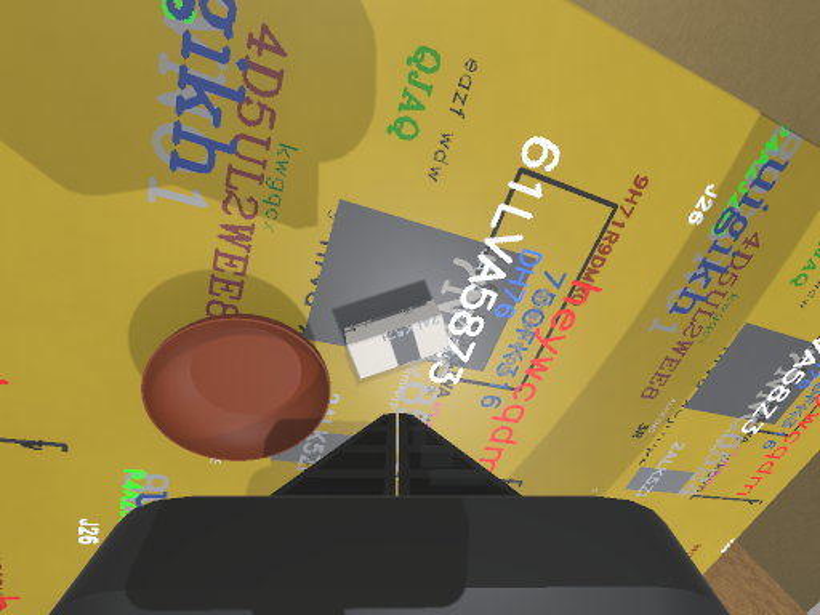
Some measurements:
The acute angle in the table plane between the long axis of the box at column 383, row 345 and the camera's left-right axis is 14 deg.
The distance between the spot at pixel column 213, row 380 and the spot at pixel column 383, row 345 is 9.6 centimeters.
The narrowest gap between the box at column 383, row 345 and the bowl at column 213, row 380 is 1.4 centimeters.
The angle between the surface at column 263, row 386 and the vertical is 90 deg.
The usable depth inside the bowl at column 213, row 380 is 2.0 centimeters.
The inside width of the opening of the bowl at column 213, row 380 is 8.7 centimeters.
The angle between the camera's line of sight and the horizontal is 61 deg.
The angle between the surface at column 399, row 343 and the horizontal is 0 deg.
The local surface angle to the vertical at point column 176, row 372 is 54 deg.
